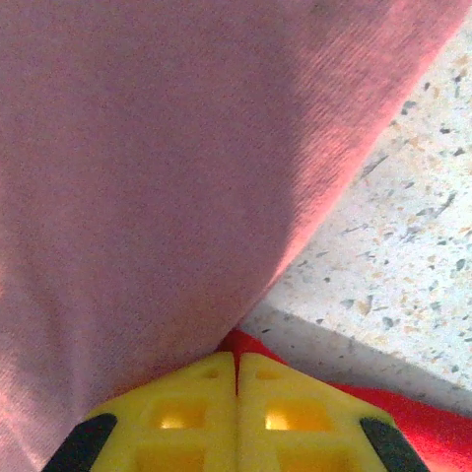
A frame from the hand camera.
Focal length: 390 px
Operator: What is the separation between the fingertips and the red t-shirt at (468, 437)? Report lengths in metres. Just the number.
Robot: 0.084
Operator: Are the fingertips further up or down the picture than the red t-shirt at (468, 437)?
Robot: up
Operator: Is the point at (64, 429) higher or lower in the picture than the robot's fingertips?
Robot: lower
